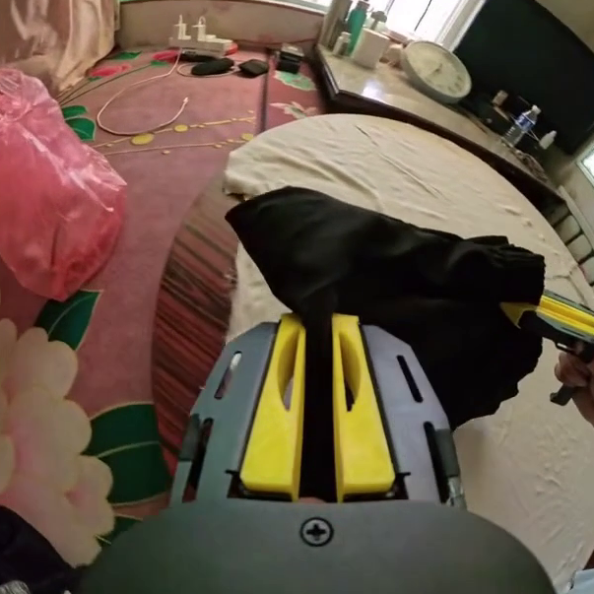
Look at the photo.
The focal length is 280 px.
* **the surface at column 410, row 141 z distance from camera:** 30 in
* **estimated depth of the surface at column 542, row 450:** 15 in
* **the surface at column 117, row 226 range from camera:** 19 in
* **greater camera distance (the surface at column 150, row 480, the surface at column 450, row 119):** The surface at column 450, row 119
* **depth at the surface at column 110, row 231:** 18 in
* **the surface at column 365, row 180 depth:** 23 in
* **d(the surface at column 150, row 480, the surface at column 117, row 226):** 18 in
